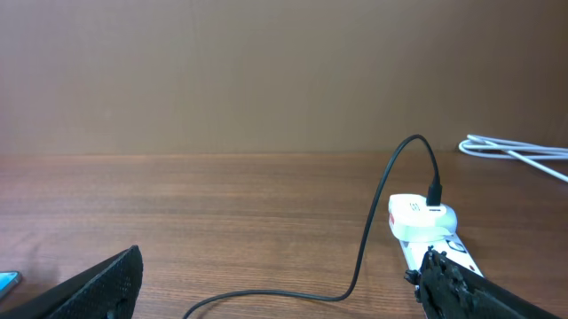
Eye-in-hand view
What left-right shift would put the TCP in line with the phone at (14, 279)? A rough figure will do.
Should be 31 cm left.

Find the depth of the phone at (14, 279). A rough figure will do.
Roughly 33 cm from the viewpoint.

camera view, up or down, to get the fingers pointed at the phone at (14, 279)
It has to go down to point at the phone at (14, 279).

